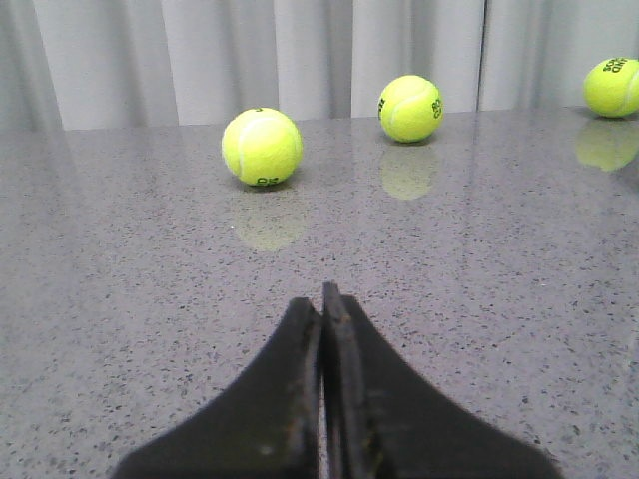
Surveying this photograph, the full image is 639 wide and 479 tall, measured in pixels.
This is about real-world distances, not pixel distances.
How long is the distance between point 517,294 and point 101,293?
9.26 inches

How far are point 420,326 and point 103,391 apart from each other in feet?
0.488

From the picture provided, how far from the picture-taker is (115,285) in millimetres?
297

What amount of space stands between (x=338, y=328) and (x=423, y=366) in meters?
0.130

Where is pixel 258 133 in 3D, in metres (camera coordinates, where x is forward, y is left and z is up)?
(0.397, 0.051, 0.068)

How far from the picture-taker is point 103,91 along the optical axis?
0.650 metres

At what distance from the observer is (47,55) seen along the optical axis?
2.048ft

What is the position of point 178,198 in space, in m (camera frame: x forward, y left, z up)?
(0.422, 0.122, 0.017)

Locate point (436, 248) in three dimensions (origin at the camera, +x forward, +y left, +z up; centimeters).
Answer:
(31.2, -7.4, -2.0)

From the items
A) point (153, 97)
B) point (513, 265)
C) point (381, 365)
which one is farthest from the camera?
point (153, 97)

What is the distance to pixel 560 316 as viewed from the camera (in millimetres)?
242

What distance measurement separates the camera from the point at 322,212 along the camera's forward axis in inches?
14.80

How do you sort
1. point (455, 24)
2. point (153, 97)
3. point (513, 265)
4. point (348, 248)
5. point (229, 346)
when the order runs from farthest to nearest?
point (153, 97) → point (455, 24) → point (348, 248) → point (513, 265) → point (229, 346)

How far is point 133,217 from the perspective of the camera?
0.393 meters

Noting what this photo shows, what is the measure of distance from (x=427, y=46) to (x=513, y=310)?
466 millimetres

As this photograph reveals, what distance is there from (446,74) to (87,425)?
56.8 cm

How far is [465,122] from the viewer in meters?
0.584

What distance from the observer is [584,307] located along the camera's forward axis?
247 millimetres

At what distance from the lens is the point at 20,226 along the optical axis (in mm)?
392

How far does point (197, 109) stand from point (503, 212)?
0.443 metres

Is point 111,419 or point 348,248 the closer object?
point 111,419

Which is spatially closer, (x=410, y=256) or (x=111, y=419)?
(x=111, y=419)
